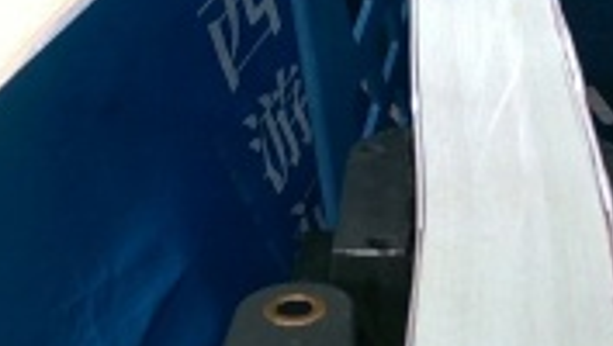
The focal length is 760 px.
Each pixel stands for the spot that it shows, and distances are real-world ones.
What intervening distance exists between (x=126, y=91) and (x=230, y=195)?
42mm

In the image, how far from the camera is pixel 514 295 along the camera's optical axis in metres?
0.070

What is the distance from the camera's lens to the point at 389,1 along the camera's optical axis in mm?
147

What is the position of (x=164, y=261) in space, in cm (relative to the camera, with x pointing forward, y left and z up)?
(14.8, 2.6, -1.7)

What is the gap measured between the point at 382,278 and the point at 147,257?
0.238 ft

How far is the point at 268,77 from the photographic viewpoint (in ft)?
0.559

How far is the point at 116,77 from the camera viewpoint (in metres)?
0.126

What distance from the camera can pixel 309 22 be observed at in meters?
0.107

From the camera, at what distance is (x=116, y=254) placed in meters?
0.135

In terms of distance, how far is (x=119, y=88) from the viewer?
0.128m

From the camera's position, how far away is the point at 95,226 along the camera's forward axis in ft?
0.425

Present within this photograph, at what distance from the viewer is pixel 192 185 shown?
15.2cm

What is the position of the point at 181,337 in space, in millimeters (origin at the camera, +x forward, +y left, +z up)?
(154, 24, -32)

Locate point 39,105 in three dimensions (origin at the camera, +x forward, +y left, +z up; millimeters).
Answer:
(114, 38, 10)

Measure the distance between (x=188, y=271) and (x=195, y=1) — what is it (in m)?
0.053
